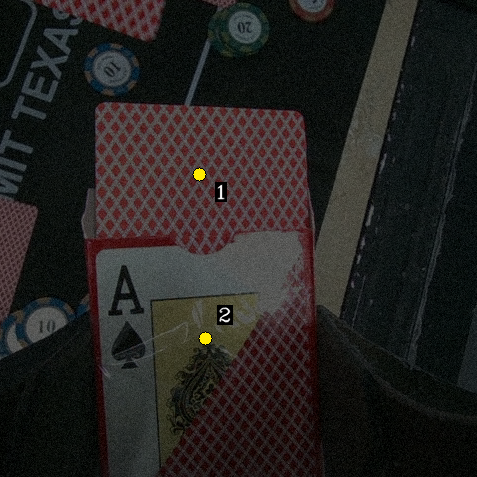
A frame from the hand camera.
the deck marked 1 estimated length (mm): 61
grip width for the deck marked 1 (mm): 43
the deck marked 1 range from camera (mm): 123
